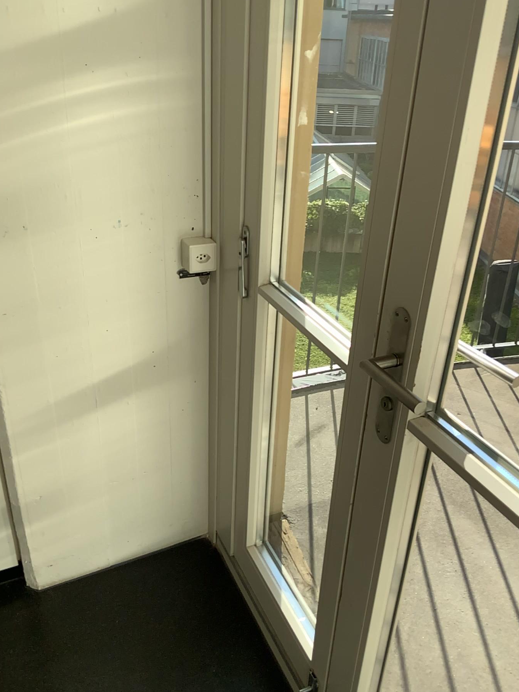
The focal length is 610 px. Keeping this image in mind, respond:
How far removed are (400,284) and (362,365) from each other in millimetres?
173

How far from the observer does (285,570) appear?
1625 millimetres

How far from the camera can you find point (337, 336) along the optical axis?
3.88 ft

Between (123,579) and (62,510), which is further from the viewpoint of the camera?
(123,579)

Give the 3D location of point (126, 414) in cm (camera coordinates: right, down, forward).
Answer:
(-35, 18, 164)

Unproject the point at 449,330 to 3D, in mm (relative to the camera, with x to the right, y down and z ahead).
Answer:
(272, -22, 875)

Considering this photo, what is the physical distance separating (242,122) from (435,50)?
576 millimetres

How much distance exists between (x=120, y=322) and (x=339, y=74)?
0.80 m

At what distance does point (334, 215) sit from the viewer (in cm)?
165

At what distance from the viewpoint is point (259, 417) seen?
1517 mm

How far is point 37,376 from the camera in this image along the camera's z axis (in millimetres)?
1474

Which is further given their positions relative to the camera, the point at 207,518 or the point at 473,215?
the point at 207,518

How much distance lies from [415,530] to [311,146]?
1.22 m

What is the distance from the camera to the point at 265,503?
5.77 ft

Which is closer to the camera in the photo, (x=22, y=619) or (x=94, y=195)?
(x=94, y=195)

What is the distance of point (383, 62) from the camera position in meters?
1.48

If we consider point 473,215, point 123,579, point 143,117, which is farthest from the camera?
point 123,579

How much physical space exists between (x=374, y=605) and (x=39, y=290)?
96 cm

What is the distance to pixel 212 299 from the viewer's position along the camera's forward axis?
1.53 meters

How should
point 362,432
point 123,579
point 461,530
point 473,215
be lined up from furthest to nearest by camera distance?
1. point 461,530
2. point 123,579
3. point 362,432
4. point 473,215

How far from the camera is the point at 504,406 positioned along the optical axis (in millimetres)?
2393

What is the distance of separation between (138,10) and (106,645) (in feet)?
4.96

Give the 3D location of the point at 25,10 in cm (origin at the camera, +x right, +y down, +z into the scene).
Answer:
(-44, -62, 114)
